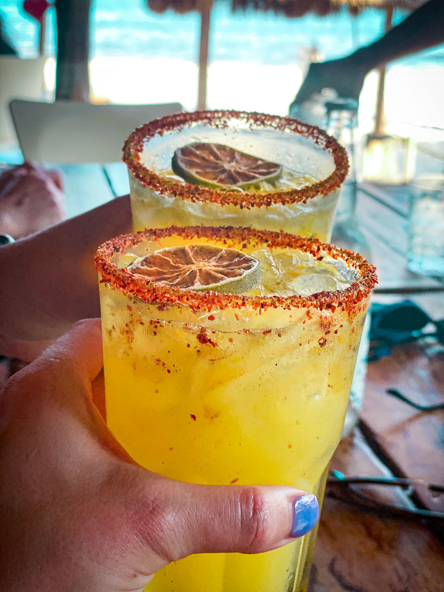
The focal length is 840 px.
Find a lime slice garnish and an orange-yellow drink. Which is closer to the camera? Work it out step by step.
Lime slice garnish: pixel (200, 268), depth ≈ 26.6 cm
Orange-yellow drink: pixel (235, 173), depth ≈ 35.6 cm
Compare the depths: 26.6 < 35.6
Answer: lime slice garnish
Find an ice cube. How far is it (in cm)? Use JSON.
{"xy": [312, 284], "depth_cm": 27.5}
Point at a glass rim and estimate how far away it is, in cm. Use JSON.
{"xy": [234, 301], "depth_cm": 23.3}
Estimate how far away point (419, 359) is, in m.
0.531
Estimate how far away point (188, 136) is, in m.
0.397
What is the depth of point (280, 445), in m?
0.269
